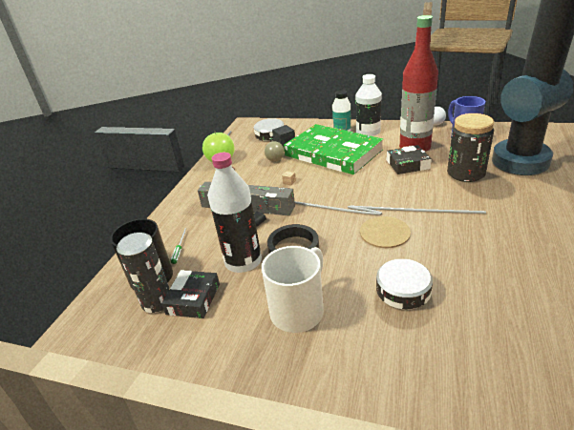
Q1. How far is the book at x=334, y=148 from me, looking through this camera?
A1. Approx. 106.8 cm.

Q2. I'm wondering how far the book at x=334, y=148 is from the coaster at x=385, y=232.
A2. Approx. 31.9 cm.

Q3. Range to the coaster at x=385, y=232?
A3. Approx. 82.5 cm.

Q4. Please tell me the depth of the spot at pixel x=300, y=235 as seen from the camera.
A4. Approx. 84.2 cm.

Q5. Given the box at x=191, y=294 and the spot at pixel x=364, y=195, return the one closer to the camera.
A5. The box at x=191, y=294.

Q6. Distance from camera: which is greater, the spot at pixel x=167, y=385 or the spot at pixel x=296, y=271?
A6. The spot at pixel x=296, y=271.

